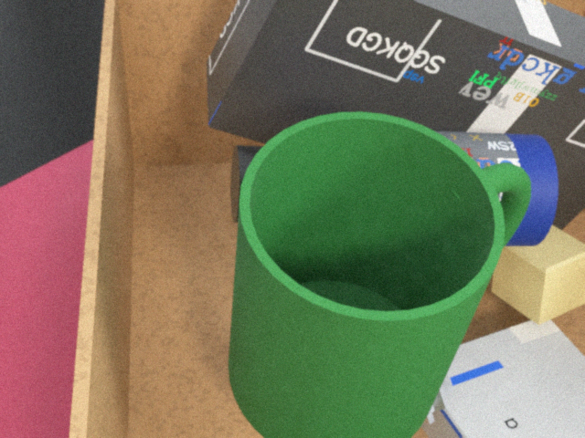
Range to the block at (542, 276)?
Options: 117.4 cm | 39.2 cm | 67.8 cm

39.2 cm

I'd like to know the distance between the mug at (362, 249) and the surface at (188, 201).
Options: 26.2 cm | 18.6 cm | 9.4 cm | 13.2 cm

18.6 cm

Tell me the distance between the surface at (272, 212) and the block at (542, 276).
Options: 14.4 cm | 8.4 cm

14.4 cm

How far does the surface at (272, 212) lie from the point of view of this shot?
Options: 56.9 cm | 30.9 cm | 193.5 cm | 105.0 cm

30.9 cm

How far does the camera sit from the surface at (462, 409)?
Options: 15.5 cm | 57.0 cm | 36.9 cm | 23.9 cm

36.9 cm

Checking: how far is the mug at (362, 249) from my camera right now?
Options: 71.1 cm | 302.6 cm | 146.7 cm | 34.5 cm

34.5 cm

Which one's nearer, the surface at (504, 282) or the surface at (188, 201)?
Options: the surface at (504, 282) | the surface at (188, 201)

the surface at (504, 282)

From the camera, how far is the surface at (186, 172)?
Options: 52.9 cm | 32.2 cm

52.9 cm

